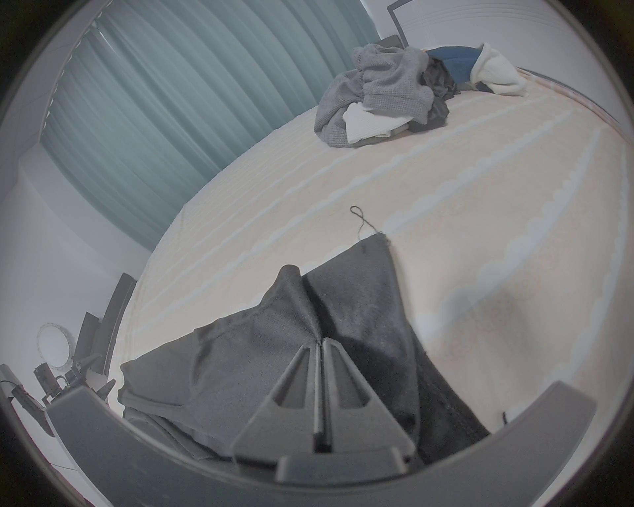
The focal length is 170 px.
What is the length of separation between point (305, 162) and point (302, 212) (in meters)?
0.148

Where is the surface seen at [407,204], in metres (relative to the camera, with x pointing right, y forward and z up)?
(0.078, 0.132, 0.042)

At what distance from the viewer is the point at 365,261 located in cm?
10.9

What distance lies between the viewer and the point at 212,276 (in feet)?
0.744

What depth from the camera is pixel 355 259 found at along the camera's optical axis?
0.113 m

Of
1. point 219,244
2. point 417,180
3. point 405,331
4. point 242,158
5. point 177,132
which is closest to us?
point 405,331

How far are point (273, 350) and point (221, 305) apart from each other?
0.341 ft

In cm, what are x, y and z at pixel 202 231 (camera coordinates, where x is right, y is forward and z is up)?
(-29.0, 38.5, 5.8)

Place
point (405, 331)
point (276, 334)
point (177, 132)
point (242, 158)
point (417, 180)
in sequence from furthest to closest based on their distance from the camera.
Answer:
point (177, 132)
point (242, 158)
point (417, 180)
point (276, 334)
point (405, 331)

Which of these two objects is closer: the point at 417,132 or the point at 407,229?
the point at 407,229

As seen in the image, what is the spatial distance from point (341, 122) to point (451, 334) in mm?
318

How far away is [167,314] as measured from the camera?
25.0cm

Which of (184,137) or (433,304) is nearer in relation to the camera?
(433,304)

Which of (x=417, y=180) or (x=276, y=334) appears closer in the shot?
(x=276, y=334)

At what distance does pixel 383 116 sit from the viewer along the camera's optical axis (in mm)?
184

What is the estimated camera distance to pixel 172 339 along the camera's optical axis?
197mm

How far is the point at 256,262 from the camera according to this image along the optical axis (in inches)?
7.42

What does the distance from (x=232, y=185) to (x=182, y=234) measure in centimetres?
27.6

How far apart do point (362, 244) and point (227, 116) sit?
1540 mm

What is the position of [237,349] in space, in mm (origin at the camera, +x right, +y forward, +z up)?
(-68, 126, -81)

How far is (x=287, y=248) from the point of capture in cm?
17.5

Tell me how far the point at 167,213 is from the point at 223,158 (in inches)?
36.88

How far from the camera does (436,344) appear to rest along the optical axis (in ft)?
0.242
